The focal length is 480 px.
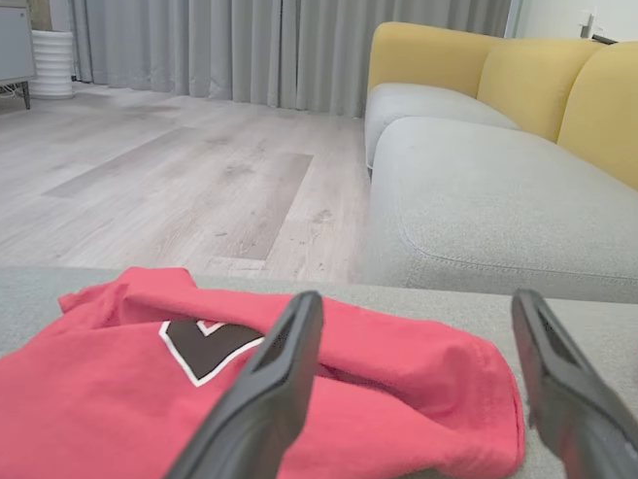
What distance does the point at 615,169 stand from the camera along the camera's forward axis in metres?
1.12

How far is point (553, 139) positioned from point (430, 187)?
1.04 meters

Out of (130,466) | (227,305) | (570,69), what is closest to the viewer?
(130,466)

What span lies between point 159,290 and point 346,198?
60.54 inches

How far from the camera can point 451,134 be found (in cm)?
117.9

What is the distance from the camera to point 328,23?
335.8 cm

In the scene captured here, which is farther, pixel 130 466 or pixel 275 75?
pixel 275 75

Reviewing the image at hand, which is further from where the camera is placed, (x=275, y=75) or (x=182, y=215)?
(x=275, y=75)

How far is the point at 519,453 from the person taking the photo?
210 millimetres

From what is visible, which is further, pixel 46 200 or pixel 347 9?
pixel 347 9

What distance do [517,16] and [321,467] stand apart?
136.43 inches

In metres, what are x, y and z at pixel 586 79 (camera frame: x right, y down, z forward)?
(0.819, -0.503, 1.369)

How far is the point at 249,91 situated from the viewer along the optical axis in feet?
11.68

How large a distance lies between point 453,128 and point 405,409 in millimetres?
1170

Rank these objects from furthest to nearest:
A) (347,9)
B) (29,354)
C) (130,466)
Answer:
(347,9) > (29,354) > (130,466)

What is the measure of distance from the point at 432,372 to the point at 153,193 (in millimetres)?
1572

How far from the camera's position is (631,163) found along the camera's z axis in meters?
1.05

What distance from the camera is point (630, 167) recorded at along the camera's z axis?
1050 millimetres

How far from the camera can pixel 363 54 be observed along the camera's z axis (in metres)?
3.40

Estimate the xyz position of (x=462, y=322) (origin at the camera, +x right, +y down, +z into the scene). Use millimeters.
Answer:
(107, 62, 342)

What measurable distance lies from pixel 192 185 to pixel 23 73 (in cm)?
136.7

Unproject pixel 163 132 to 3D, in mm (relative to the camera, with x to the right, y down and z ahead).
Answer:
(-730, -510, 2502)

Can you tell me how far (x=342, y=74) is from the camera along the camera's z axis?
346.4cm
